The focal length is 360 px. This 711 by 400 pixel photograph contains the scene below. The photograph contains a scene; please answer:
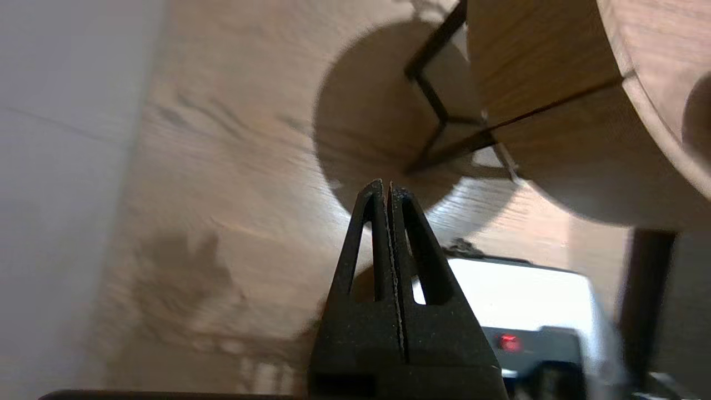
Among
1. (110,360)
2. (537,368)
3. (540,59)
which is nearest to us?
(540,59)

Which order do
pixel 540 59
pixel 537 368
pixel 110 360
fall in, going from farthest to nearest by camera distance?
pixel 110 360, pixel 537 368, pixel 540 59

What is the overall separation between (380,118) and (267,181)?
0.304m

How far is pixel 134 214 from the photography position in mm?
800

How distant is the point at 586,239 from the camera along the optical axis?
0.913 metres

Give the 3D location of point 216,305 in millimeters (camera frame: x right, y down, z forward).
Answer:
(-308, 228, 811)

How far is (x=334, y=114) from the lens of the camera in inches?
33.81

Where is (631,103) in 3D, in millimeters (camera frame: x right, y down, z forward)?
(170, -61, 222)

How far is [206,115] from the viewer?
822 mm

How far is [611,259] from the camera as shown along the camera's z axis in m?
0.918

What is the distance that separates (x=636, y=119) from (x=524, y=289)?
1.326ft

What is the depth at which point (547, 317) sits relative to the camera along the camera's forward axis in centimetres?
58.0

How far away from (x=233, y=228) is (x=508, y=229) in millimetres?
647

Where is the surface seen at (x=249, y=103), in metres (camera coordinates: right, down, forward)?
(-0.241, -0.230, 0.835)

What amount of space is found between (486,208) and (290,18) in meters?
0.647

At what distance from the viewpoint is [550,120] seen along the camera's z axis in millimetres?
292

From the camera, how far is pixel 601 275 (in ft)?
2.995

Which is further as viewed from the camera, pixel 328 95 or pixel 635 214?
pixel 328 95

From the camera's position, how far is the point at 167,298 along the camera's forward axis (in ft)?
2.620

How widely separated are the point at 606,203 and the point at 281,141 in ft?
2.170

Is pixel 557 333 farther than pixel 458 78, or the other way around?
pixel 458 78

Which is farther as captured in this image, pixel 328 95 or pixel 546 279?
pixel 328 95

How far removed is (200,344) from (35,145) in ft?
1.751
